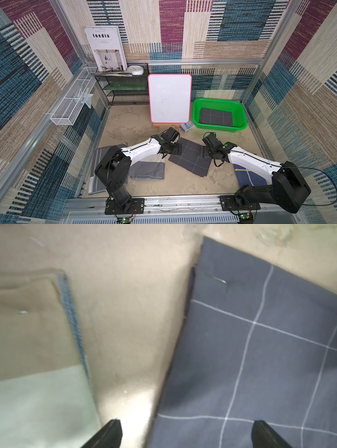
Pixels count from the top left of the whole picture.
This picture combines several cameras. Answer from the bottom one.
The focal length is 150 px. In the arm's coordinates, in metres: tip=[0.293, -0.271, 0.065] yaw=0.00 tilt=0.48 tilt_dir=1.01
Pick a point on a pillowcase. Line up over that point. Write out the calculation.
Pillowcase: pixel (261, 361)
Going straight down, the gripper lands at: (174, 397)
Error right in the picture ≈ 0.085 m
Error up in the picture ≈ 0.027 m
Picture right, in the arm's axes = (cos(yaw), sin(yaw)) = (cos(0.00), sin(0.00)) = (1.000, 0.000)
Picture up, in the arm's axes = (-sin(yaw), cos(yaw)) = (0.000, 1.000)
Move = error right × picture right + error up × picture up = 0.085 × (1.000, 0.000) + 0.027 × (0.000, 1.000) = (0.085, 0.027) m
Goal = tip + move = (0.293, -0.271) + (0.085, 0.027) = (0.378, -0.244) m
Length of the move = √(0.085² + 0.027²) = 0.089 m
Already lined up (within 0.02 m)? 0.089 ≥ 0.02, so no
